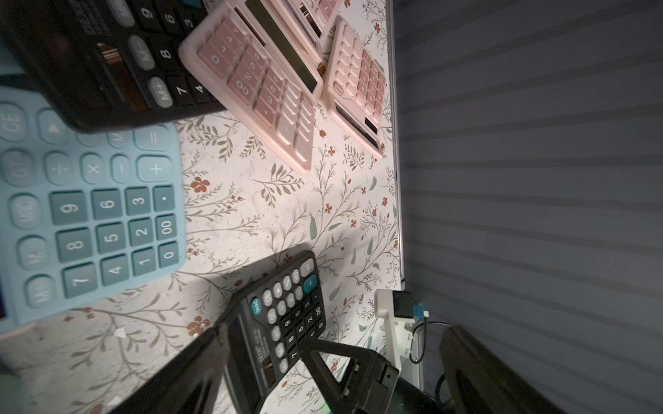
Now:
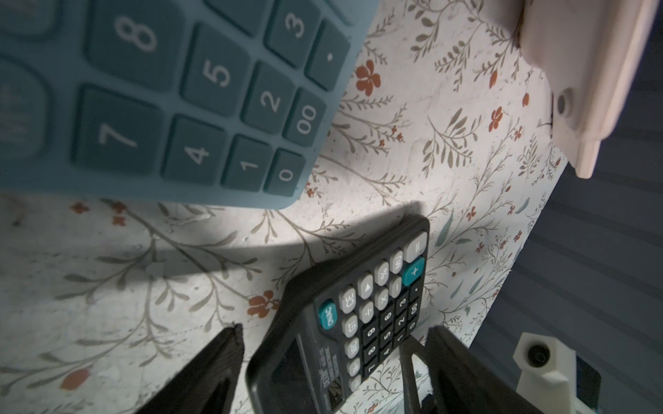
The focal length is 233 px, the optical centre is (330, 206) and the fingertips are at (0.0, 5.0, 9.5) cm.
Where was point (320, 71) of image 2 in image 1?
[163, 205]
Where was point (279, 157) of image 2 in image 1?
[160, 249]
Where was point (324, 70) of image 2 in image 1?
[165, 204]
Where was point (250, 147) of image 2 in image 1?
[141, 254]
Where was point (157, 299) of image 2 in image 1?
[127, 348]
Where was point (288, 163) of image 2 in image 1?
[167, 249]
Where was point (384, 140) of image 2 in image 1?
[229, 205]
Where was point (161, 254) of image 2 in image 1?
[119, 323]
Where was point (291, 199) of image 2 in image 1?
[179, 263]
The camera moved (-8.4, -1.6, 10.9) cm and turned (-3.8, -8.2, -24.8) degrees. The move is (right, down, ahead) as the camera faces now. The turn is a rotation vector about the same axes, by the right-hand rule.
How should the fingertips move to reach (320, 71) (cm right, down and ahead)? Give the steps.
In image 1: (163, 205)
Lens distortion: small
With the camera's turn undone = (163, 205) rotated by (3.8, 8.2, 24.8) degrees = (224, 132)
Shift in x = 224 - 320 = -96 px
Pixels from centre = 224 - 330 = -106 px
Depth = (focal length × move right - pixels from centre × move ahead) / shift = (233 × (-8.4) - (-106) × 10.9) / (-96) = (-1957.2 - (-1155.4)) / (-96) = -801.8 / (-96) = 8.4 cm
Right of the camera ≈ -0.4 cm
Down from the camera ≈ -4.5 cm
From the fingertips = (right, down, depth) - fingertips = (-0.4, -4.5, 8.4) - (0.0, 5.0, 9.5) = (-0.4, -9.5, -1.1) cm
Between the fingers? no
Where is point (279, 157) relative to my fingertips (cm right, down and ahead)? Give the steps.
In image 1: (160, 249)
Lens distortion: small
With the camera's turn undone = (160, 249) rotated by (3.8, 8.2, 24.8) degrees = (207, 169)
Shift in x = 207 - 279 = -72 px
Pixels from centre = 207 - 330 = -123 px
Depth = (focal length × move right - pixels from centre × move ahead) / shift = (233 × (-8.4) - (-123) × 10.9) / (-72) = (-1957.2 - (-1340.7)) / (-72) = -616.5 / (-72) = 8.6 cm
Right of the camera = (x - centre x) × depth / focal length = (279 - 330) × 8.6 / 233 = -1.9 cm
Down from the camera = (y - centre y) × depth / focal length = (157 - 206) × 8.6 / 233 = -1.8 cm
From the fingertips = (right, down, depth) - fingertips = (-1.9, -1.8, 8.6) - (0.0, 5.0, 9.5) = (-1.9, -6.8, -0.9) cm
Between the fingers? no
